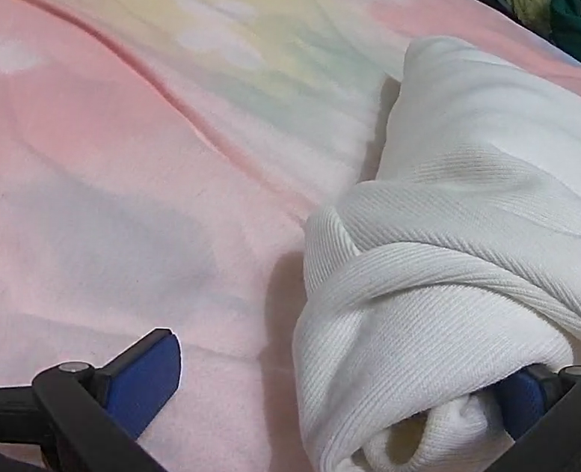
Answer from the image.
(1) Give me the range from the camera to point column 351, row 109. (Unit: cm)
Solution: 34.1cm
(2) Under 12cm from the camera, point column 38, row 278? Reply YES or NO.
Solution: NO
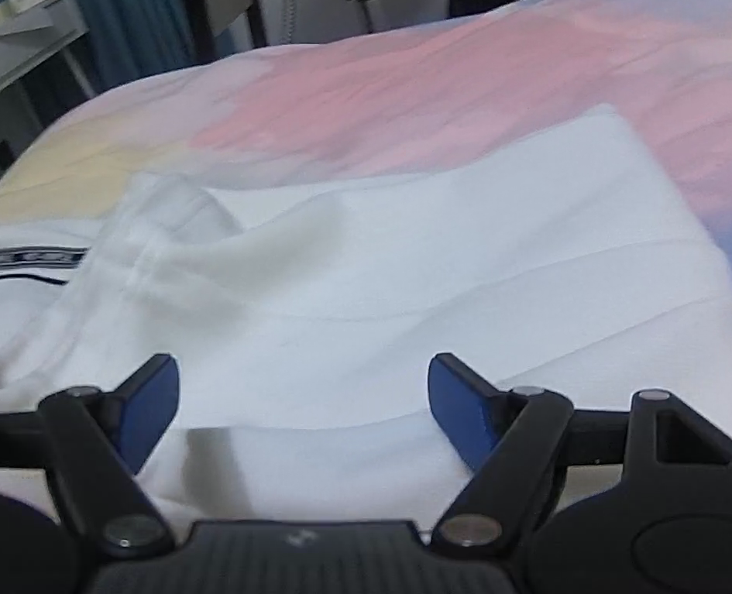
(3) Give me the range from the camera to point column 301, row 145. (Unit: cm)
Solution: 45.8cm
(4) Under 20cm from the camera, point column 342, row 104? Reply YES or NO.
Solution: NO
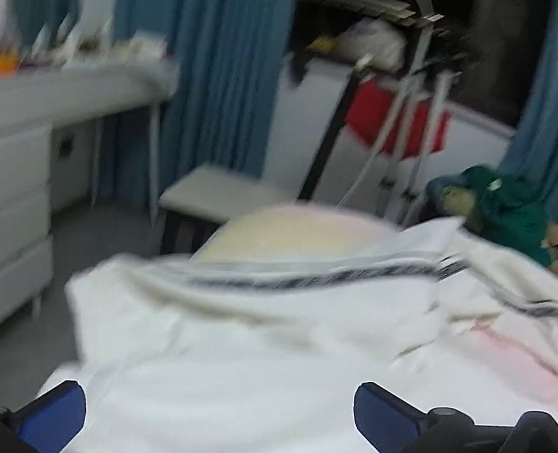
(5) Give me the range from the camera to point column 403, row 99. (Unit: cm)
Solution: 132.3cm
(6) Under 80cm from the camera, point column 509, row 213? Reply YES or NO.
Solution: NO
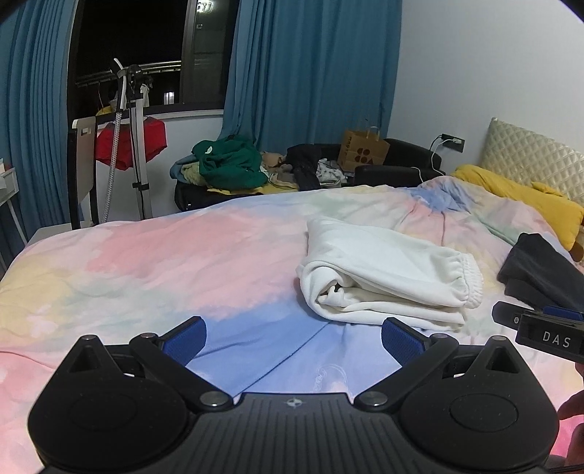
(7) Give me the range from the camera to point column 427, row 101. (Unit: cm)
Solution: 174.3cm
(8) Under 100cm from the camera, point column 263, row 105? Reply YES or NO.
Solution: NO
